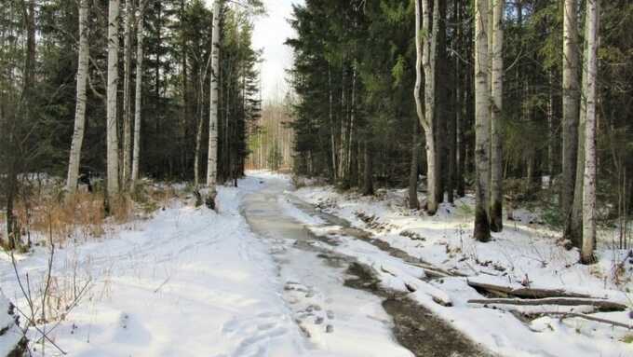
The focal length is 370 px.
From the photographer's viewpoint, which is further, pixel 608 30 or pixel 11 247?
pixel 608 30

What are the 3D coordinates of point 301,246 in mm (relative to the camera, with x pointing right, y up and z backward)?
(-375, -1660, -9078)

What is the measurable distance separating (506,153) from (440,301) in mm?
7017

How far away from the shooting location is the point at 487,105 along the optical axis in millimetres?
8156

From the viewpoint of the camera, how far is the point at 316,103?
24172 millimetres

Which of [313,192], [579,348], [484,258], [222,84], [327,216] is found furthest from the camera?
[222,84]

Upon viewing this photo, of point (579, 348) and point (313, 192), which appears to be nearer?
point (579, 348)

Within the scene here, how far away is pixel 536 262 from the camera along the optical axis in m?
6.45

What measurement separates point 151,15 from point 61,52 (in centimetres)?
656

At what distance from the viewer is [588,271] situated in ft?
18.8

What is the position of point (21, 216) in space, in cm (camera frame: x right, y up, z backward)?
(-593, -77, -747)

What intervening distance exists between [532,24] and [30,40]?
37.3 ft

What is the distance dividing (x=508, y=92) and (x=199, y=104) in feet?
54.7

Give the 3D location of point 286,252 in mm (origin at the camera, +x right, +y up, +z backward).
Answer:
(-685, -1665, -8414)

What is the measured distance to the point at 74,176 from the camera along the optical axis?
9.51 metres

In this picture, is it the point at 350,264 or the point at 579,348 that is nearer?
the point at 579,348

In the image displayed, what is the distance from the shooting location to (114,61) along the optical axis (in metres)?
9.66

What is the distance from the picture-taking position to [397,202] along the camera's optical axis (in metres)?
14.4

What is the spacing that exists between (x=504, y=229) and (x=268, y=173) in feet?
159

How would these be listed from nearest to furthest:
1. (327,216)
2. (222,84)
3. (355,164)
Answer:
(327,216) → (355,164) → (222,84)

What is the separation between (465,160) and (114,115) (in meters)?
13.8

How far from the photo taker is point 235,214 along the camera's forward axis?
13992 millimetres

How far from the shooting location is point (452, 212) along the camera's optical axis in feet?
38.2
